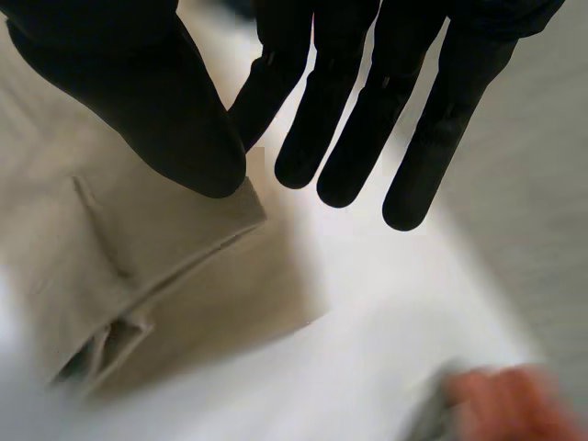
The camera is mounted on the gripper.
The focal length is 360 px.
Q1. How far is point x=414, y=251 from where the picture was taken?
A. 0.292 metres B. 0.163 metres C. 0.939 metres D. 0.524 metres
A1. D

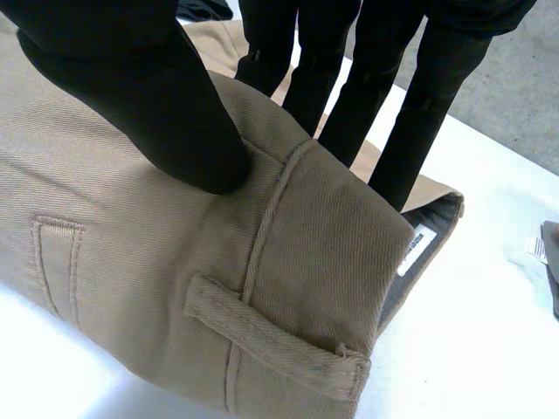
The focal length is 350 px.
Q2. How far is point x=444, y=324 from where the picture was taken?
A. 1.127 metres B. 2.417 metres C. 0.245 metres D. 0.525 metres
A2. C

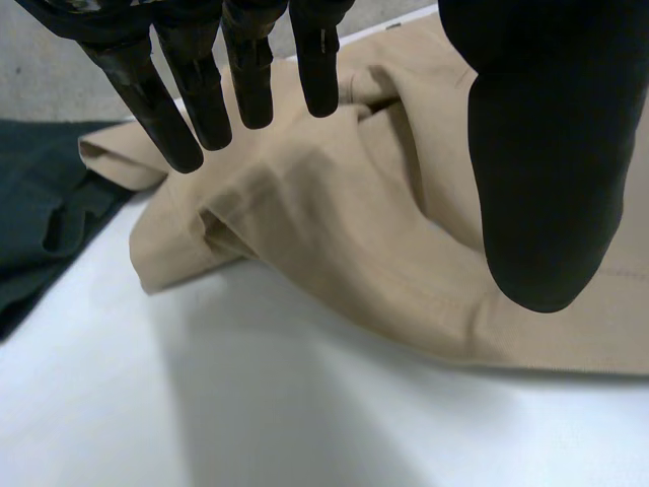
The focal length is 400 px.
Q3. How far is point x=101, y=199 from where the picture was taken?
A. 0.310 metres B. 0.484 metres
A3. A

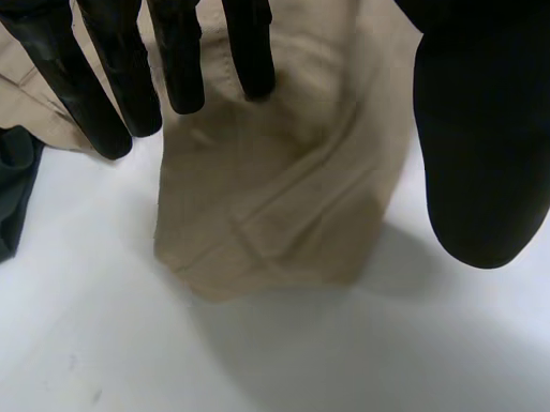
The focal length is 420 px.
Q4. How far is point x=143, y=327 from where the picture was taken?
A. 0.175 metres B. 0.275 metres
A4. A

